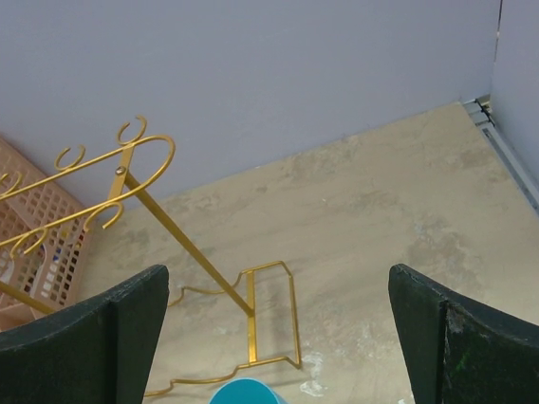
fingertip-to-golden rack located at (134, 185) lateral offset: 12.5cm left
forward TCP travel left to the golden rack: 15.2cm
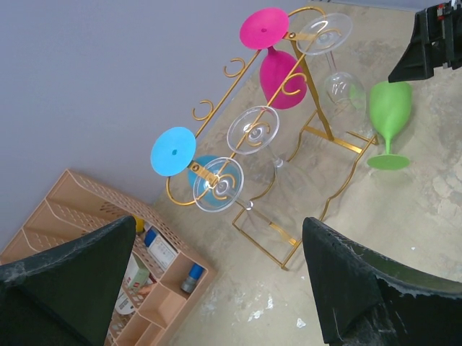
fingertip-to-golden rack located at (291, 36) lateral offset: 9.0cm right
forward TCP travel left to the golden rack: 32.5cm
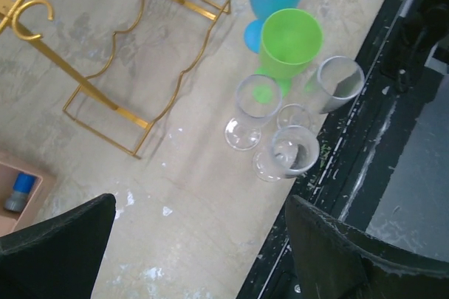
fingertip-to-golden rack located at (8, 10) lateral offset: 14.9cm left
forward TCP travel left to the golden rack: 14.5cm
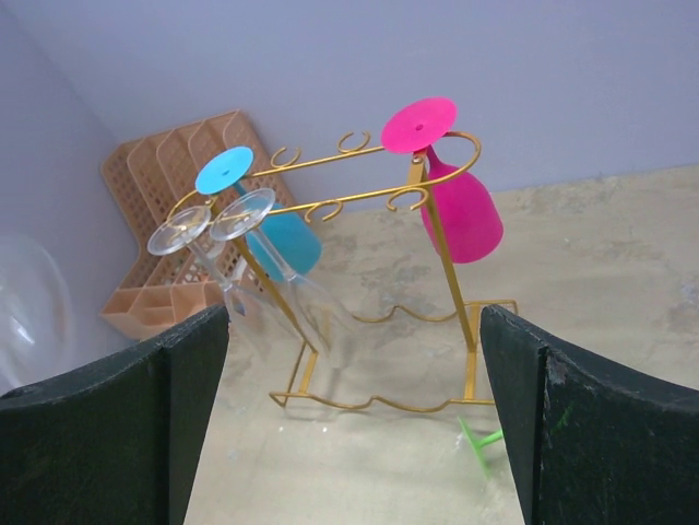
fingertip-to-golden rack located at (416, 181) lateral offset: 5.0cm right
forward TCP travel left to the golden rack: 19.1cm
